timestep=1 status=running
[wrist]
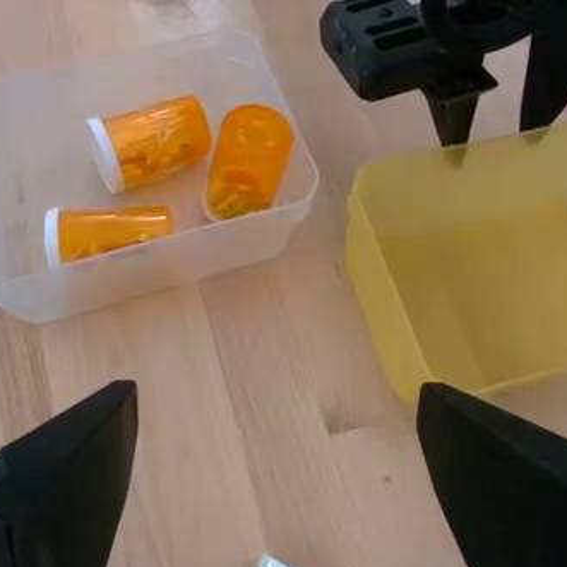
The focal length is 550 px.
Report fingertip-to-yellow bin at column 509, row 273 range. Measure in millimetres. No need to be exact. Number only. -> 283
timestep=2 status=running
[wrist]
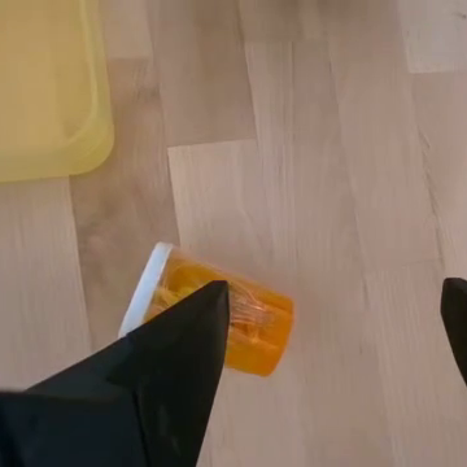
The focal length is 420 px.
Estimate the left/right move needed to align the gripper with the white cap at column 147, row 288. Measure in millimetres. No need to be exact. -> left 68
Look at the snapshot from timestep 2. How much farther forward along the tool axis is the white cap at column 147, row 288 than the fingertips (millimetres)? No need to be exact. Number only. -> 49
